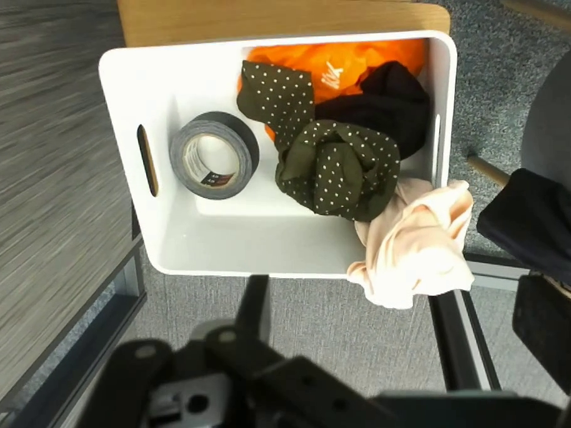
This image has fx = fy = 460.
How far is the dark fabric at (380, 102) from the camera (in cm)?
53.0
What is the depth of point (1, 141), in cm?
69.3
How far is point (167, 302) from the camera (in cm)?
170.7
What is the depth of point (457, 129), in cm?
128.4
